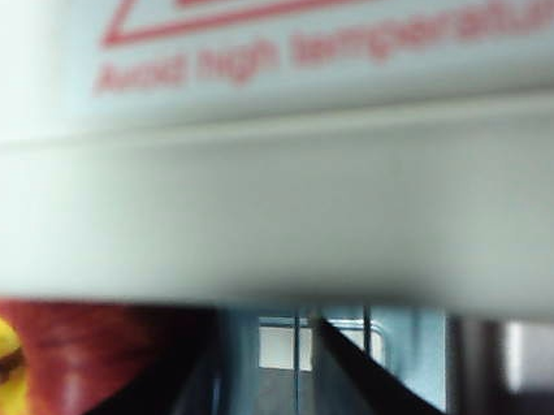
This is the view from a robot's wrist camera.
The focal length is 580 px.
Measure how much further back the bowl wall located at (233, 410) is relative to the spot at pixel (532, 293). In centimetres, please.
6.3 cm
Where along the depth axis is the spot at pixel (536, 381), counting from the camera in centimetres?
7.4 cm
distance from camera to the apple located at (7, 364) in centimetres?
12.6 cm
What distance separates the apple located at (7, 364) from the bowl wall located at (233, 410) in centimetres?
5.0 cm
